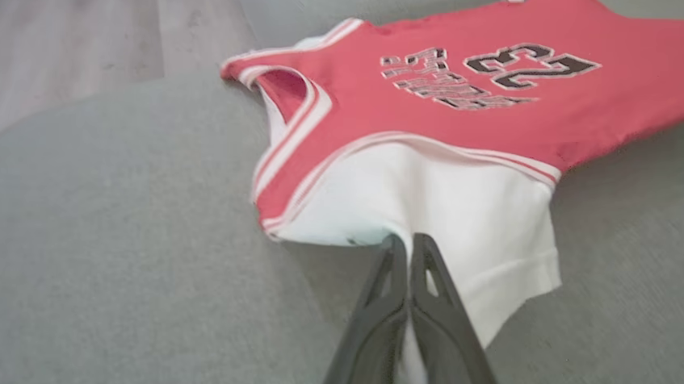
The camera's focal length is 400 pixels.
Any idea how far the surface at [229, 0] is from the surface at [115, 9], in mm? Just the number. 409
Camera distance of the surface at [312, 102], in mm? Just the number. 290
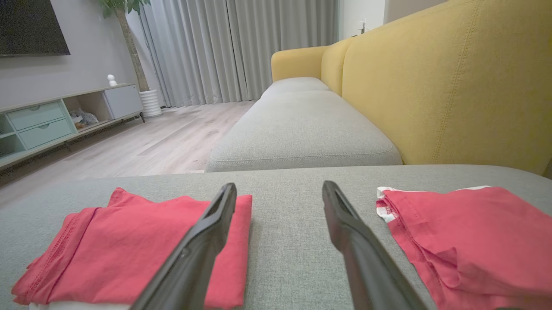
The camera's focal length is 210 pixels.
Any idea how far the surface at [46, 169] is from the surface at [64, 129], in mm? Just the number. 395
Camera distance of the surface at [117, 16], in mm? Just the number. 2533
